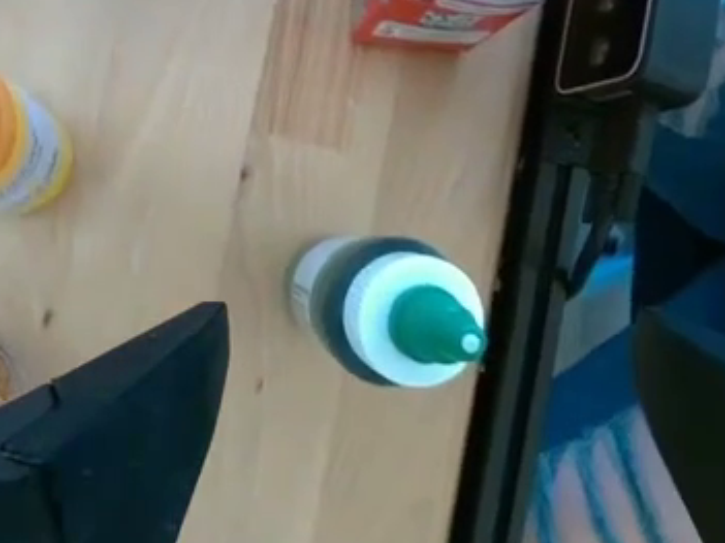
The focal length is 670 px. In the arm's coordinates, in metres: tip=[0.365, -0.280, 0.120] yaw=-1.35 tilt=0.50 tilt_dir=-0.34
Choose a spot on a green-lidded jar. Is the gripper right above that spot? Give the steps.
Green-lidded jar: pixel (385, 300)
Where the gripper would land: (386, 323)
Offset right in the picture ~ 0.001 m
Offset up in the picture ~ 0.004 m
Picture right, in the arm's axes = (cos(yaw), sin(yaw)) = (cos(-1.35), sin(-1.35)) = (0.219, -0.976)
Picture up, in the arm's axes = (-sin(yaw), cos(yaw)) = (0.976, 0.219)
Move = offset right * picture right + offset up * picture up = 0.001 * (0.219, -0.976) + 0.004 * (0.976, 0.219) = (0.004, 0.000) m
Goal = tip + move = (0.365, -0.280) + (0.004, 0.000) = (0.369, -0.280) m
Length of the move = sqrt(0.004**2 + 0.000**2) = 0.004 m
Lined up (within 0.02 m)? 0.004 < 0.02, so yes
